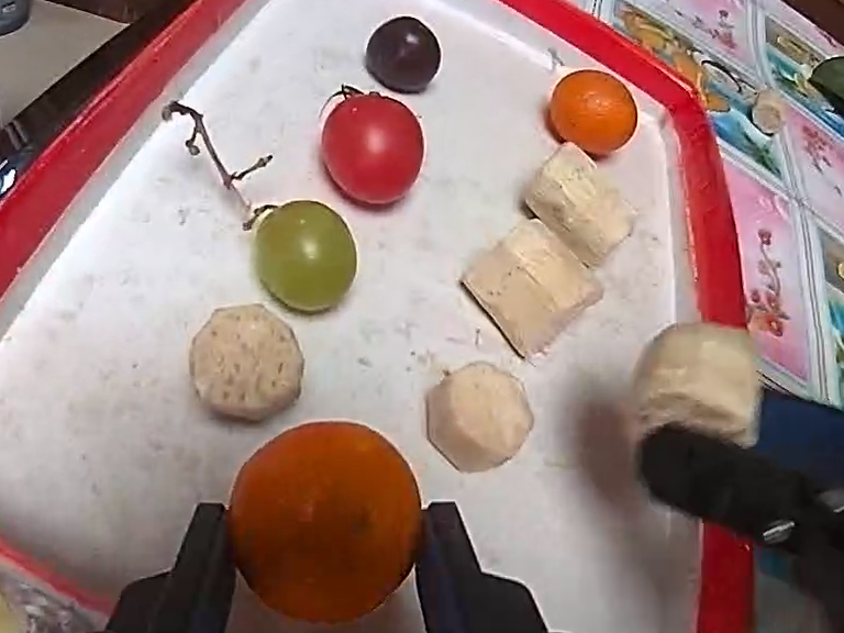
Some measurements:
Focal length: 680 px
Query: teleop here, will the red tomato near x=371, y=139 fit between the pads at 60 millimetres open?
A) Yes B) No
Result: A
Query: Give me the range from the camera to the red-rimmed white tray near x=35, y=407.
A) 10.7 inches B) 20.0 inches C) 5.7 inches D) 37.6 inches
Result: C
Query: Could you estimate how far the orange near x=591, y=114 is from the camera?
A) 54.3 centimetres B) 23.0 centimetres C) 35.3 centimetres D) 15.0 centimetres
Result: B
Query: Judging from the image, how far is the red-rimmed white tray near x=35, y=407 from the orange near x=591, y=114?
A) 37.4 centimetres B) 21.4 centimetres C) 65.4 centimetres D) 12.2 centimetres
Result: B
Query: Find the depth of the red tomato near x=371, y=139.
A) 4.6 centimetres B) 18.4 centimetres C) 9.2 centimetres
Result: B
